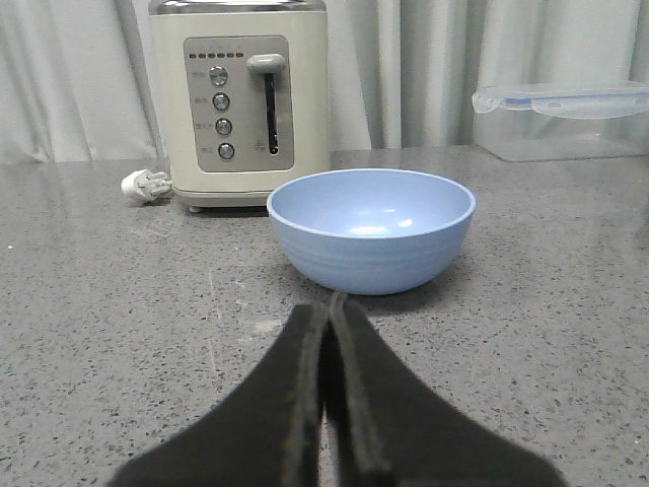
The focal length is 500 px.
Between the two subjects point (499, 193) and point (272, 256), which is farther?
point (499, 193)

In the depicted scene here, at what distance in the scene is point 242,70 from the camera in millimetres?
399

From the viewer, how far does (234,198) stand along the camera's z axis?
44.0 cm

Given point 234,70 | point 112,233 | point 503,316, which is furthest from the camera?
point 112,233

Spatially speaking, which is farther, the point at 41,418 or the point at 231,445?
the point at 41,418

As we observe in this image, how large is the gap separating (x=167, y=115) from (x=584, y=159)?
475 mm

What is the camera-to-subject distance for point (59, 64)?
634 mm

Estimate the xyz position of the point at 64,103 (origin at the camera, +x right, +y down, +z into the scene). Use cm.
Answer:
(-33.9, -15.2, 65.2)

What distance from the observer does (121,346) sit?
27.3 centimetres

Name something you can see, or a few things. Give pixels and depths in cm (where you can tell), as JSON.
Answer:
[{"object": "blue bowl", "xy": [371, 229]}, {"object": "loose plug", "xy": [143, 184], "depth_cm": 47.8}, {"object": "cream toaster", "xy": [242, 101], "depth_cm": 40.8}]

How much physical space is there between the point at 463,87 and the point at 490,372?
54.4cm

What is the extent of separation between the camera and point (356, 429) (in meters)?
0.069

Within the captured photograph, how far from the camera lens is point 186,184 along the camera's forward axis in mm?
439

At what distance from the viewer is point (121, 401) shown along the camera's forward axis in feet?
0.764

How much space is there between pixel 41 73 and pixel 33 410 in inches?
21.12

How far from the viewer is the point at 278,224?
11.54 inches

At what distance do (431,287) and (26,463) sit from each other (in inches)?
9.14

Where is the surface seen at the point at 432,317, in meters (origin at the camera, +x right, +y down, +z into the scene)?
(0.063, 0.056, 0.291)
